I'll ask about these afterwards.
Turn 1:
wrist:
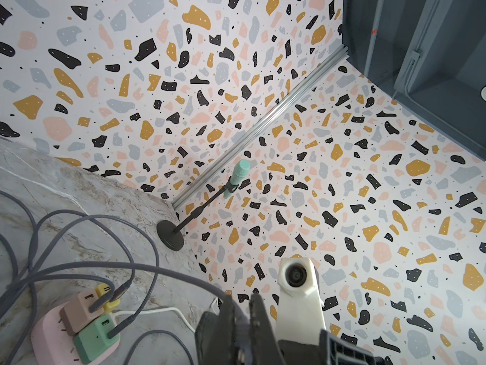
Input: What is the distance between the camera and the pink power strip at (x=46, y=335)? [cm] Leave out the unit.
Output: 25.7
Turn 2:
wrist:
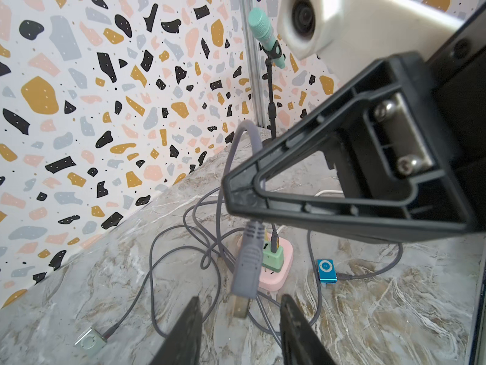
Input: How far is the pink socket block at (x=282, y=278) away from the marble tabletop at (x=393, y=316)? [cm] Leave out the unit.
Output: 17.7
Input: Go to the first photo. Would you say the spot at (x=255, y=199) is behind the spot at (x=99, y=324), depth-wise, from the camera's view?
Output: yes
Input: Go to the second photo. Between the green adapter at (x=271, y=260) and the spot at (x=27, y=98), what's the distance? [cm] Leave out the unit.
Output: 56.6
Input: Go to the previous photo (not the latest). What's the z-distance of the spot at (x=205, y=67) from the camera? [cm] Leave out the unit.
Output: 60.9
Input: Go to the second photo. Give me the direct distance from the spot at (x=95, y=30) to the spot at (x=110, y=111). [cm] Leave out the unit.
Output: 16.0
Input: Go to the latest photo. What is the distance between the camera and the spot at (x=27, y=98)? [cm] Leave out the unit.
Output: 41.2
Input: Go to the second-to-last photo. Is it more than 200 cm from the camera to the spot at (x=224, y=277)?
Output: no
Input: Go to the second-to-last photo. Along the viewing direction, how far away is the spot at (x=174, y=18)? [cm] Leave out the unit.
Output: 49.1
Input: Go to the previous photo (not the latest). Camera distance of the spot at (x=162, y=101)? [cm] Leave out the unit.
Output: 60.1
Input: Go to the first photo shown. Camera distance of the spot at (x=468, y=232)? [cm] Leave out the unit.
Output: 56.8
